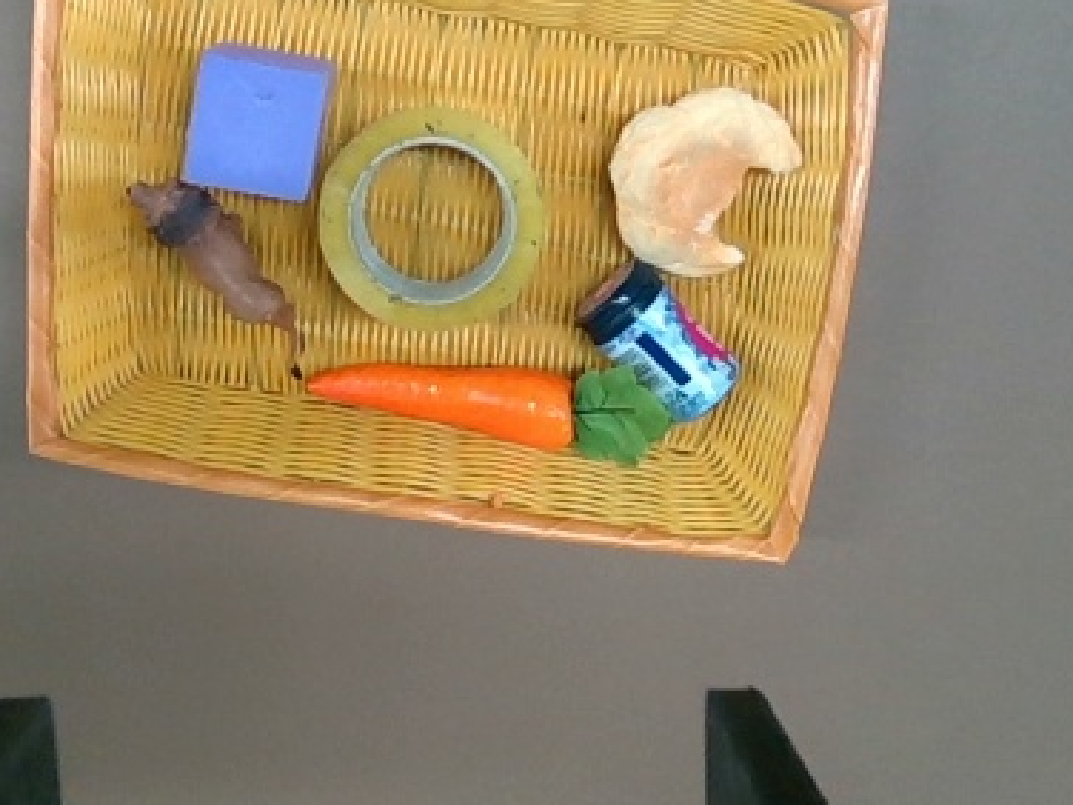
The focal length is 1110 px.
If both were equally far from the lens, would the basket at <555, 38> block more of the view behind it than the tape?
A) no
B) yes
B

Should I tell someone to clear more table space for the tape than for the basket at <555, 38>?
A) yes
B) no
B

